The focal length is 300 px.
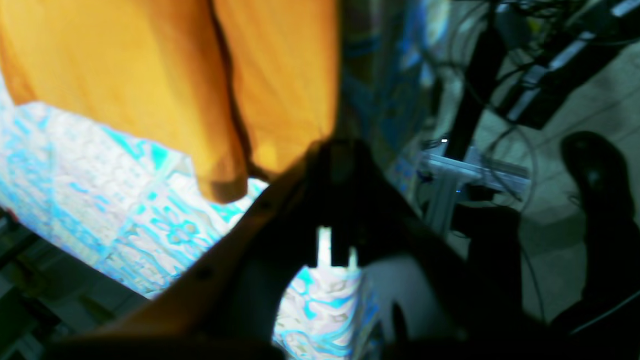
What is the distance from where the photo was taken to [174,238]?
29.0 cm

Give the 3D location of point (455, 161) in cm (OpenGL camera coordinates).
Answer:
(38.9, 5.4, -83.4)

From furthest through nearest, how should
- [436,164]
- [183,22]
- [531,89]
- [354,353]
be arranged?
[436,164], [531,89], [354,353], [183,22]

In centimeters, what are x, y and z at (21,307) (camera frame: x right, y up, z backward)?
(-187.5, -80.3, -196.3)

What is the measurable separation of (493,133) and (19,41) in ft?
2.918

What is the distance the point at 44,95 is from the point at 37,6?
7.9cm

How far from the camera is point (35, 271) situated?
6.132 feet

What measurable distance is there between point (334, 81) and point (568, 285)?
1.240m

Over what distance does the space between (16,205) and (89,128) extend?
48.6 cm

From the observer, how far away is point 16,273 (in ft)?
5.976

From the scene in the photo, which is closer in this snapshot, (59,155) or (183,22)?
(183,22)

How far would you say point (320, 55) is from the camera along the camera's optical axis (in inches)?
4.10

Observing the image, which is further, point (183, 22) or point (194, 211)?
point (194, 211)

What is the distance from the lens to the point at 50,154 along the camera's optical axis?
1.011ft

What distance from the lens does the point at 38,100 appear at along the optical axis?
230mm

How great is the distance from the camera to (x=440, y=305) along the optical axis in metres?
0.055

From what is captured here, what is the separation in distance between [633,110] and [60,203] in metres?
1.081

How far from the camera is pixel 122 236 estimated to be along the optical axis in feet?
1.184

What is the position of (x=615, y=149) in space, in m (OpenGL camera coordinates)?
(0.721, 0.074, -0.679)

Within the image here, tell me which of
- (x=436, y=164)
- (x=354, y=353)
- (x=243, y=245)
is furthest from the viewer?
(x=436, y=164)

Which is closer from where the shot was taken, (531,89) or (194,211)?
(194,211)

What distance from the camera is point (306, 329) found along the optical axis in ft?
0.854

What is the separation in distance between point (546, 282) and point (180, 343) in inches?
50.16
